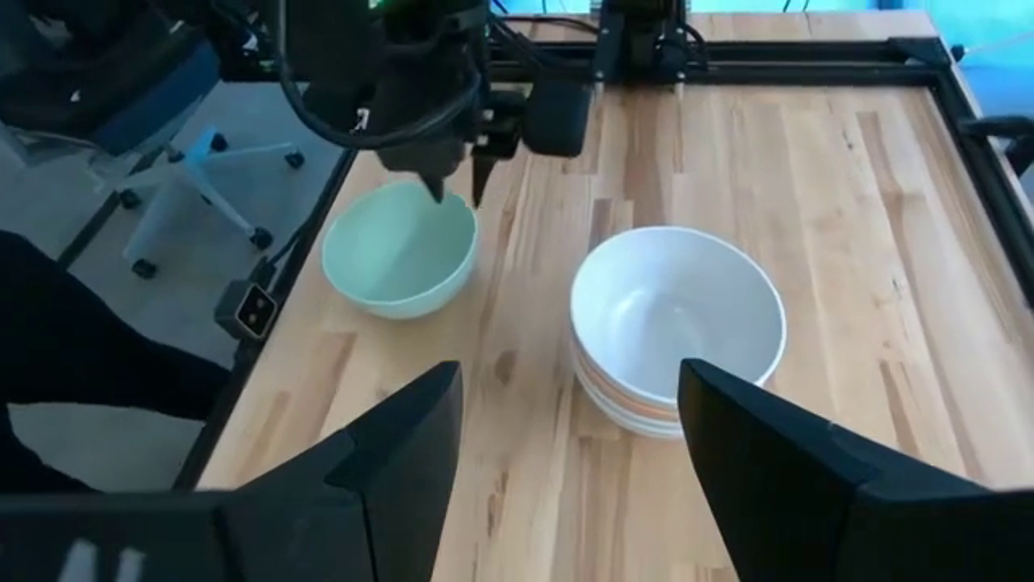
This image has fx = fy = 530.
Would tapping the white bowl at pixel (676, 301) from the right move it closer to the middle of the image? yes
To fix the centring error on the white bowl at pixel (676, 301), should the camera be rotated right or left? right
